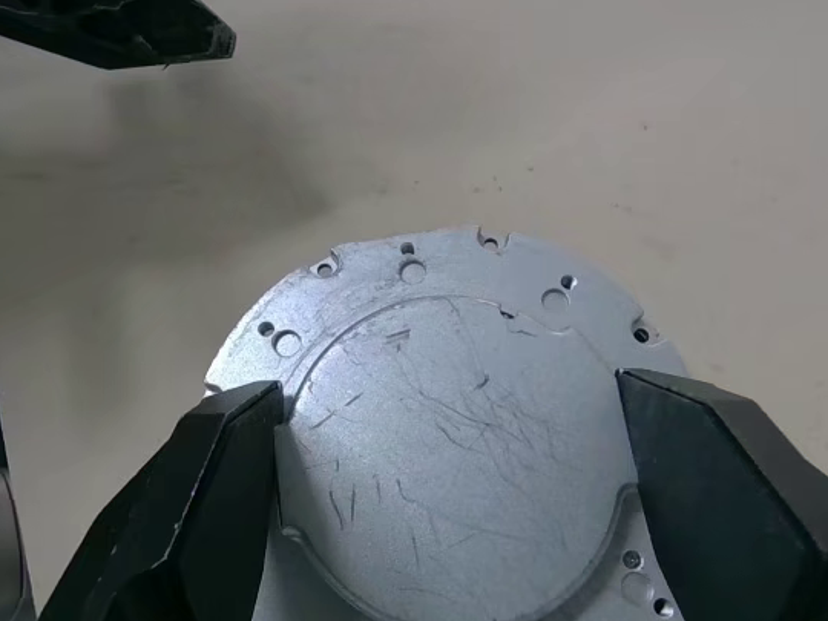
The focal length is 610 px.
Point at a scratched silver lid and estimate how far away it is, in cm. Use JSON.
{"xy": [456, 473], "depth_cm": 9.4}
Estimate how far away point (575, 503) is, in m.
0.091
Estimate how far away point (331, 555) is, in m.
0.089
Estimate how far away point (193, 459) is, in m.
0.072
